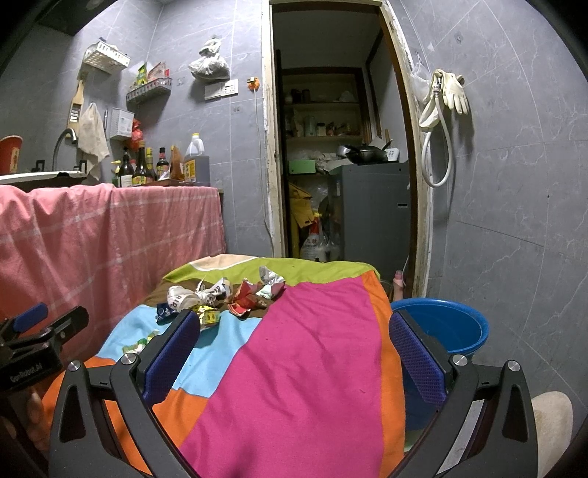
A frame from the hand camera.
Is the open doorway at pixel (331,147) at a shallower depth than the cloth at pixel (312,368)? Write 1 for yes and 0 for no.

0

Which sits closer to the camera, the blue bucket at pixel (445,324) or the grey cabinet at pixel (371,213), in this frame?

Going with the blue bucket.

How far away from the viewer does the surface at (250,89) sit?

84.9 centimetres from the camera.

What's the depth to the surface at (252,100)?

Somewhere near 86.6 centimetres.

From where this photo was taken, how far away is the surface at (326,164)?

Around 202.2 centimetres.

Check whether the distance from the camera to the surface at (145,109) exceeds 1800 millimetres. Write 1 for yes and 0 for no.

0

